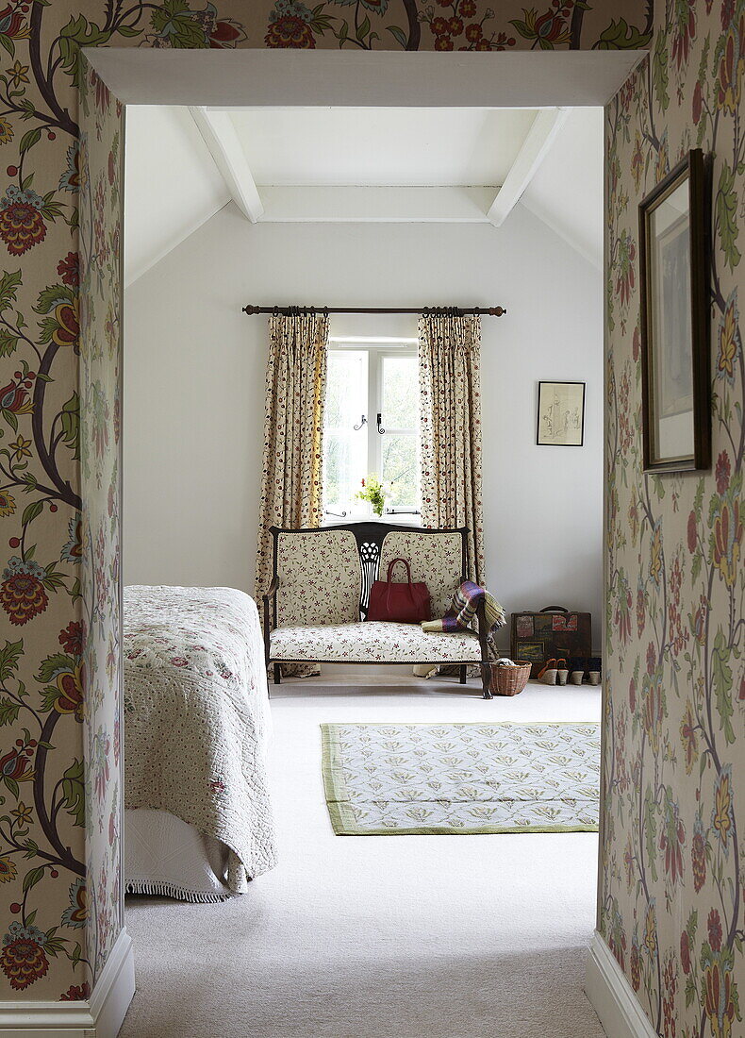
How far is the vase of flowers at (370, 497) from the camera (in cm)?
624.6
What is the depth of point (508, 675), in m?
5.469
